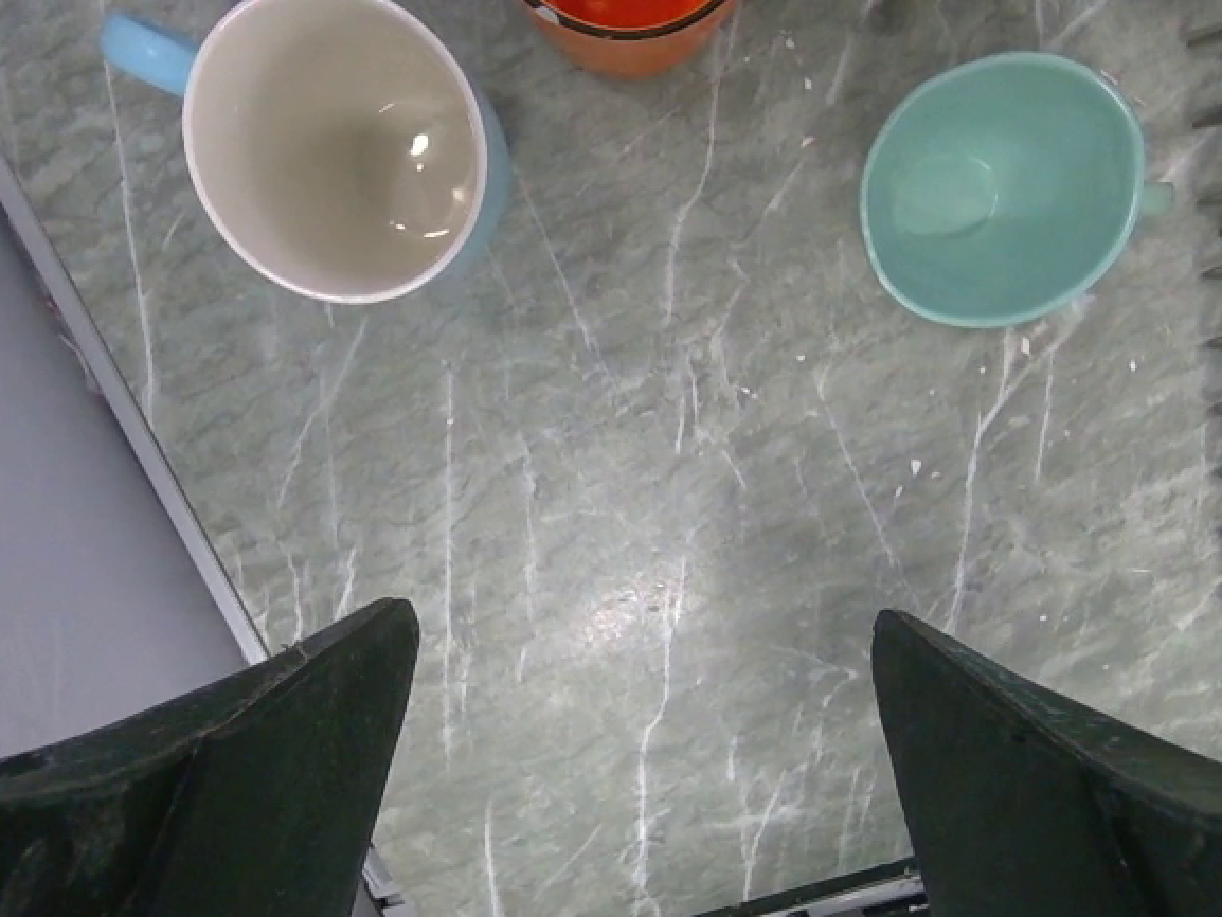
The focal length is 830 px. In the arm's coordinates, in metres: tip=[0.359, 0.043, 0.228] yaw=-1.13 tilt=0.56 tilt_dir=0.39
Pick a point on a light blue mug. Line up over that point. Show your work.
Light blue mug: pixel (346, 153)
Where the gripper would land: (643, 403)
Error right in the image ≈ -0.115 m
Error up in the image ≈ 0.099 m
Image right, in the arm's axes = (cos(yaw), sin(yaw)) = (cos(-1.13), sin(-1.13)) = (0.427, -0.904)
Image up, in the arm's axes = (-sin(yaw), cos(yaw)) = (0.904, 0.427)
Move = error right × image right + error up × image up = -0.115 × (0.427, -0.904) + 0.099 × (0.904, 0.427) = (0.040, 0.146) m
New position = tip + move = (0.359, 0.043) + (0.040, 0.146) = (0.399, 0.189) m
Distance to move = √(0.040² + 0.146²) = 0.151 m
Lined up already (within 0.02 m)? 0.151 ≥ 0.02, so no
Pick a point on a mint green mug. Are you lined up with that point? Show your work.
Mint green mug: pixel (1004, 191)
Where the gripper would land: (643, 403)
Error right in the image ≈ 0.142 m
Error up in the image ≈ 0.085 m
Image right, in the arm's axes = (cos(yaw), sin(yaw)) = (cos(-1.13), sin(-1.13)) = (0.427, -0.904)
Image up, in the arm's axes = (-sin(yaw), cos(yaw)) = (0.904, 0.427)
Move = error right × image right + error up × image up = 0.142 × (0.427, -0.904) + 0.085 × (0.904, 0.427) = (0.137, -0.092) m
New position = tip + move = (0.359, 0.043) + (0.137, -0.092) = (0.496, -0.049) m
Distance to move = √(0.137² + (-0.092)²) = 0.165 m
Lined up (within 0.02 m)? 0.165 ≥ 0.02, so no
